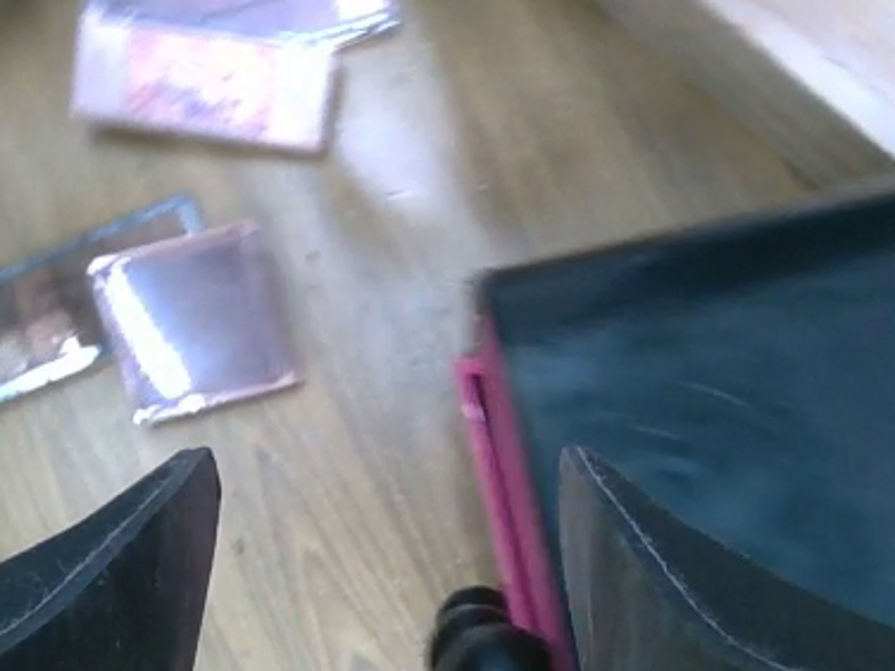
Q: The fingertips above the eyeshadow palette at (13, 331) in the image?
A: no
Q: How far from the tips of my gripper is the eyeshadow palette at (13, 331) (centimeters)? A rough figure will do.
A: 29 cm
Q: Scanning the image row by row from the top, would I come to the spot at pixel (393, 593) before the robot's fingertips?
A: no
